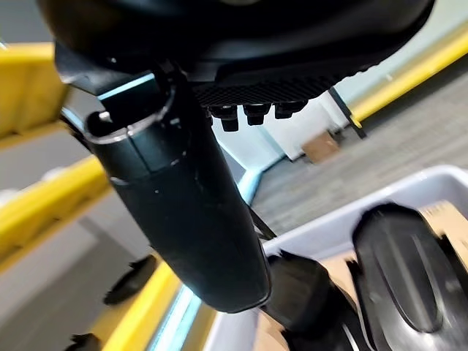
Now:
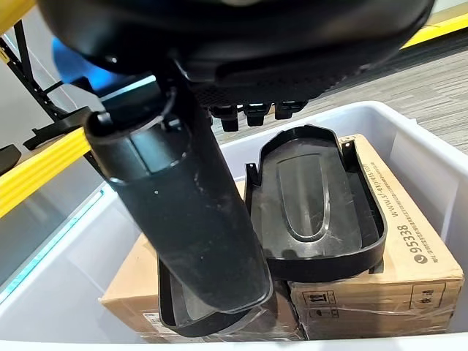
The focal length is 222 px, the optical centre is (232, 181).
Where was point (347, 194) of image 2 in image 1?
[454, 280]
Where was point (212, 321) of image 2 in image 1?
out of view
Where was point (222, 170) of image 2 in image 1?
on the gripper
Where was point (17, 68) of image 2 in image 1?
hidden
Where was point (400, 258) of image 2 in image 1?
out of view
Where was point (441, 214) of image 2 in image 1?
out of view
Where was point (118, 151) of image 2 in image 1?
on the gripper
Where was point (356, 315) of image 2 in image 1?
out of view
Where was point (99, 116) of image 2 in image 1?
on the gripper
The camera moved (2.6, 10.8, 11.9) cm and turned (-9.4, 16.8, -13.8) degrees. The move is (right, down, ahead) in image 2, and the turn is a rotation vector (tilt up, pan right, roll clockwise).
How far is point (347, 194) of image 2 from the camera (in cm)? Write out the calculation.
In image 1: (454, 280)
Lens distortion: small
With the camera's turn undone = (454, 280) rotated by (9.4, -16.8, 13.8) degrees = (325, 256)
Shift in y = 256 - 194 = 62 px
Pixels from centre = 256 - 181 = 75 px
Depth = (focal length * move down - pixels from centre * move ahead) / shift = (222 * 10.8 - 75 * 11.9) / 62 = (2397.6 - 892.5) / 62 = 1505.1 / 62 = 24.3 cm
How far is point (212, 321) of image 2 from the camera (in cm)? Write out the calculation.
In image 1: out of view, so can't triangulate
Estimated depth ≈ 20.6 cm
